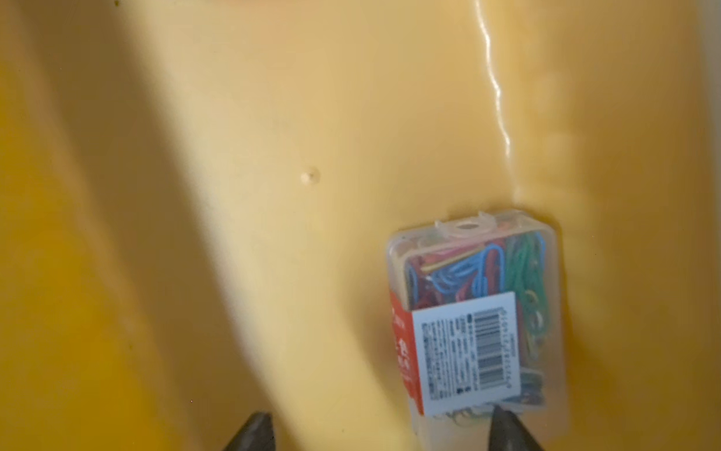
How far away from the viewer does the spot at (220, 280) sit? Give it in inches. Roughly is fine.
5 inches.
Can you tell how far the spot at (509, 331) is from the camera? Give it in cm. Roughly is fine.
12 centimeters.
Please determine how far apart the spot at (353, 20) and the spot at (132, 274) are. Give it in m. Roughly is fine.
0.10 meters.
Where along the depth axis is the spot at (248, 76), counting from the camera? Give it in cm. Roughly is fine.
12 centimeters.
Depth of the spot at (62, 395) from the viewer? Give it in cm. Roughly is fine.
11 centimeters.
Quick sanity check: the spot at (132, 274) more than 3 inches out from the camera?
Yes.
